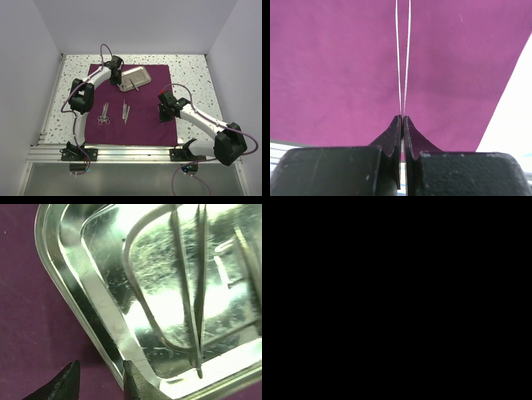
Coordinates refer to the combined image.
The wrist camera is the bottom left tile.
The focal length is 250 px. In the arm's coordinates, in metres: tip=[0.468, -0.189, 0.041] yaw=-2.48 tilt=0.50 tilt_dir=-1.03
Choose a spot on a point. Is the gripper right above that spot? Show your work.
Point: pixel (191, 295)
Going straight down, the gripper lands at: (101, 353)
Offset right in the picture ≈ 0.055 m
Offset up in the picture ≈ 0.038 m
Picture right, in the arm's axes = (cos(yaw), sin(yaw)) = (cos(-2.48), sin(-2.48)) = (-0.789, -0.614)
Picture up, in the arm's axes = (-sin(yaw), cos(yaw)) = (0.614, -0.789)
Move = offset right × picture right + offset up × picture up = 0.055 × (-0.789, -0.614) + 0.038 × (0.614, -0.789) = (-0.020, -0.064) m
Goal = tip + move = (0.468, -0.189) + (-0.020, -0.064) = (0.448, -0.253) m
Distance to move = √((-0.020)² + (-0.064)²) = 0.067 m
Lined up (within 0.02 m)? 0.067 ≥ 0.02, so no
